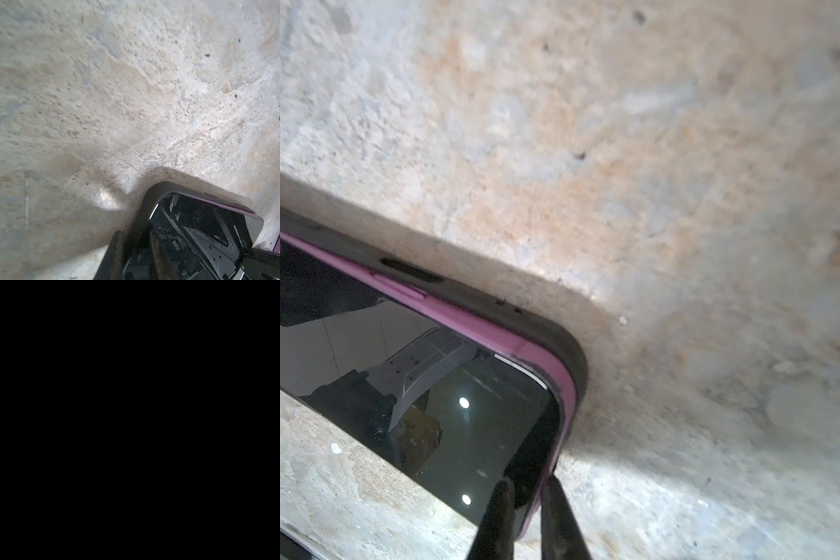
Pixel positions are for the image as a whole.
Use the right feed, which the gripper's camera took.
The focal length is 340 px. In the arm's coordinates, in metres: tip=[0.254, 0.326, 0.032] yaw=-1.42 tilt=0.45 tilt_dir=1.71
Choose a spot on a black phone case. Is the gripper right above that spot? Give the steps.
Black phone case: at (362, 252)
Spot straight below the gripper: (525, 481)
Error right in the image ≈ -0.053 m
Error up in the image ≈ 0.058 m
Image right, in the arm's axes = (cos(yaw), sin(yaw)) = (cos(-1.42), sin(-1.42)) = (0.150, -0.989)
Image up, in the arm's axes = (-sin(yaw), cos(yaw)) = (0.989, 0.150)
Move = error right · image right + error up · image up = -0.053 · (0.150, -0.989) + 0.058 · (0.989, 0.150) = (0.049, 0.061) m
New position = tip + move = (0.254, 0.326) + (0.049, 0.061) = (0.303, 0.387) m
Distance to move = √(0.049² + 0.061²) = 0.078 m
Lined up (within 0.02 m)? 0.078 ≥ 0.02, so no
